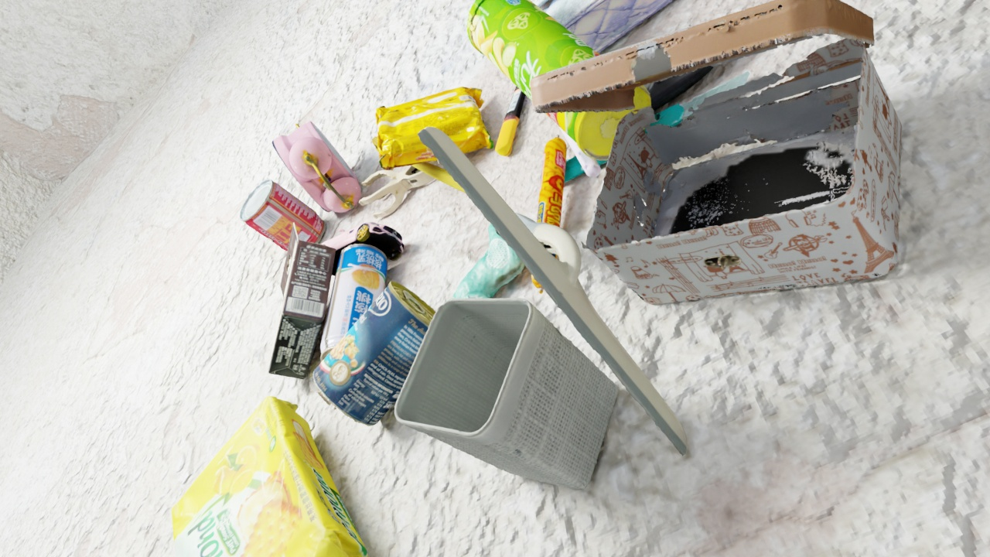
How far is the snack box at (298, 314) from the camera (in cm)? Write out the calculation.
Opposite edges: (312, 243), (291, 376)
Real size parallel to the image plane ≈ 14.7 cm
Apparent size = √((312 − 291)² + (376 − 243)²) = 135 px
Focal length ≈ 710 px
Distance = focal length × real size ÷ apparent size = 710 × 14.7 ÷ 135 = 77.3 cm
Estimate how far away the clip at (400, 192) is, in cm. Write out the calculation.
Opposite edges: (362, 205), (413, 166)
Real size parallel to the image plane ≈ 7.8 cm
Apparent size = √((413 − 362)² + (205 − 166)²) = 64 px
Distance = focal length × real size ÷ apparent size = 710 × 7.8 ÷ 64 = 86.5 cm
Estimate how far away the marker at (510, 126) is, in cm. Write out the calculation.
Opposite edges: (518, 88), (502, 155)
Real size parallel to the image plane ≈ 7.5 cm
Apparent size = √((518 − 502)² + (155 − 88)²) = 69 px
Distance = focal length × real size ÷ apparent size = 710 × 7.5 ÷ 69 = 77.2 cm
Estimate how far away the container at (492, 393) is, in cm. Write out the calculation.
Opposite edges: (419, 348), (607, 432)
Real size parallel to the image plane ≈ 13.6 cm
Apparent size = √((607 − 419)² + (432 − 348)²) = 206 px
Distance = focal length × real size ÷ apparent size = 710 × 13.6 ÷ 206 = 46.9 cm
